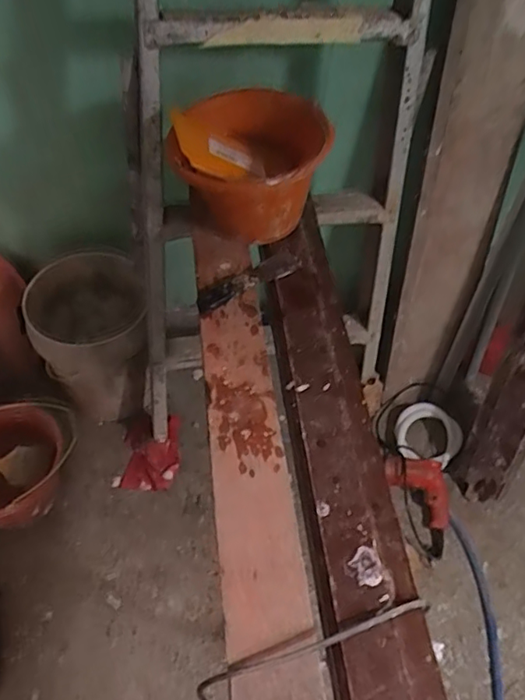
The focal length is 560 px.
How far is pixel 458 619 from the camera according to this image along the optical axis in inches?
49.63

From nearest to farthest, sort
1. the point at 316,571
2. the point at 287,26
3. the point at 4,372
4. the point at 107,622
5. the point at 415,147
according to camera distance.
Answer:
the point at 316,571 < the point at 287,26 < the point at 415,147 < the point at 107,622 < the point at 4,372

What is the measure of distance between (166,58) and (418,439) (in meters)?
1.131

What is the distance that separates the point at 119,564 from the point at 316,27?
3.851 ft

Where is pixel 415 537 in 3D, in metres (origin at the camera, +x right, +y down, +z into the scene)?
(0.377, 0.462, 1.379)

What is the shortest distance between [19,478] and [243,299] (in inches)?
31.62

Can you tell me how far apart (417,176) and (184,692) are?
1181 mm

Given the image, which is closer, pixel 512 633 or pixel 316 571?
pixel 316 571

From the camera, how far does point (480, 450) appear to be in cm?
137.2

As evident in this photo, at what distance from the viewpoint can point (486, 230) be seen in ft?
4.275

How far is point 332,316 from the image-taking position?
856mm

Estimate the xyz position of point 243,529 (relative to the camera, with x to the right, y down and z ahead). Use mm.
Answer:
(-23, 214, 668)

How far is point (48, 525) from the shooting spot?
1.332m

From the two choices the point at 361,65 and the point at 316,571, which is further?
the point at 361,65

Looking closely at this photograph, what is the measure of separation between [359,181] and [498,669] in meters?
1.157

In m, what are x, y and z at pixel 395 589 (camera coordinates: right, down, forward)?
(0.149, 0.269, 0.628)

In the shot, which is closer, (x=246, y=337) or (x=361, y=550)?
(x=361, y=550)

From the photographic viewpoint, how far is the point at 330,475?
27.47 inches

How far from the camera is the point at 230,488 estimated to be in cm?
69.4

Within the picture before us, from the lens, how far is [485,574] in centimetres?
133.0

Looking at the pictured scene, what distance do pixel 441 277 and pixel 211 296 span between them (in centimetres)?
72.3

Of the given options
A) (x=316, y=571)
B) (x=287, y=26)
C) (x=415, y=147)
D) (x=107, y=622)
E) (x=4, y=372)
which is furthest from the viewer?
(x=4, y=372)

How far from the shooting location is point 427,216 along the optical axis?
4.099 ft
